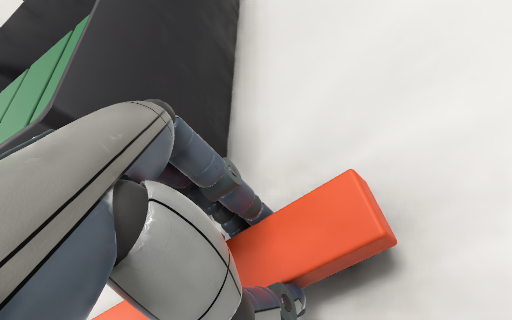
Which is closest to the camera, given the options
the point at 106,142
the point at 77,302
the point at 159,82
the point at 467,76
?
the point at 77,302

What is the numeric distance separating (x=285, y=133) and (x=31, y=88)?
35.3 cm

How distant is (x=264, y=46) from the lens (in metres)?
0.31

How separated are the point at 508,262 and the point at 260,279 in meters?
0.10

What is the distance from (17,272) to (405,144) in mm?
180

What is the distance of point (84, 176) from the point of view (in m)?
0.07

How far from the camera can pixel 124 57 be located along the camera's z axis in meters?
0.20

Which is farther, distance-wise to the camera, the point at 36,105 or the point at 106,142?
the point at 36,105

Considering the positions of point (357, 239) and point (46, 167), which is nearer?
point (46, 167)

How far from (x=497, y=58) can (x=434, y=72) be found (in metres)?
0.03

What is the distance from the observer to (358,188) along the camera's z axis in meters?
0.14

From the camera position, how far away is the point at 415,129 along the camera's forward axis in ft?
0.60

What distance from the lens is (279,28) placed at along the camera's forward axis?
1.001 ft

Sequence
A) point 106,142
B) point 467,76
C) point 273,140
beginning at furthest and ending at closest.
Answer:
1. point 273,140
2. point 467,76
3. point 106,142

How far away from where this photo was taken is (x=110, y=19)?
0.20m

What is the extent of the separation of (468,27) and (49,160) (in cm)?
22.2

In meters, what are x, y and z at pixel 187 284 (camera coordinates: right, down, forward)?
(-0.017, 0.031, 0.082)

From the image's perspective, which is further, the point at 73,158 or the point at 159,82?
the point at 159,82

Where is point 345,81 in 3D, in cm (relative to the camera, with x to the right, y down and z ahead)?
(6.2, -5.5, 22.9)

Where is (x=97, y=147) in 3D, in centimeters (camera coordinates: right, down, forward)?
(-3.9, -0.3, 8.2)

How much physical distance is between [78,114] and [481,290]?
0.653 feet

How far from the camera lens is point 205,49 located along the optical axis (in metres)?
0.28

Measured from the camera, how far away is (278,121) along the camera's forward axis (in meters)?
0.25
